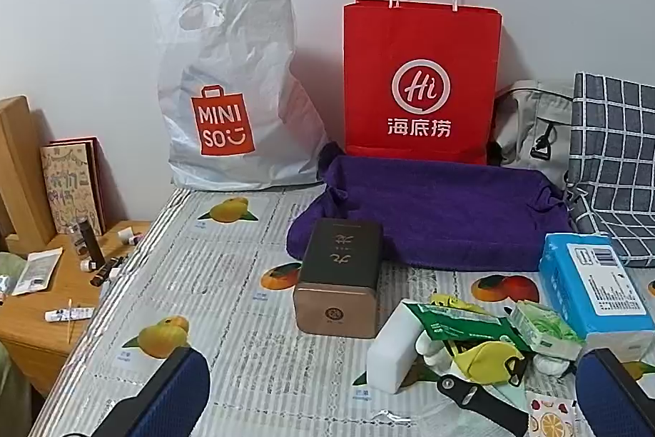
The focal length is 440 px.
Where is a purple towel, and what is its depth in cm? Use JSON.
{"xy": [442, 215], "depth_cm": 61.9}
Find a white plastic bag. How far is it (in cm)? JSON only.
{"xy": [240, 118], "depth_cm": 55.4}
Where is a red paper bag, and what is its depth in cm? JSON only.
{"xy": [419, 63], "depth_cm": 60.2}
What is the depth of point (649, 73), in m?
0.71
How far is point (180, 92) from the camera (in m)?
0.55
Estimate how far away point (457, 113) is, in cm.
64.6
